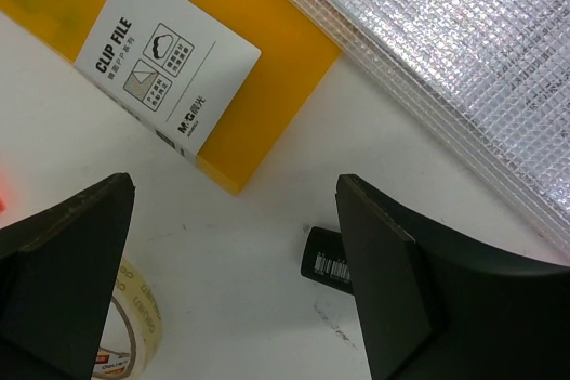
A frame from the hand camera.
- The tape roll would end up on which side, left or right, if the picture were turned through 180°?
- right
- Dragging the tape roll to the left in the image: toward the centre or away from the centre?
- away from the centre
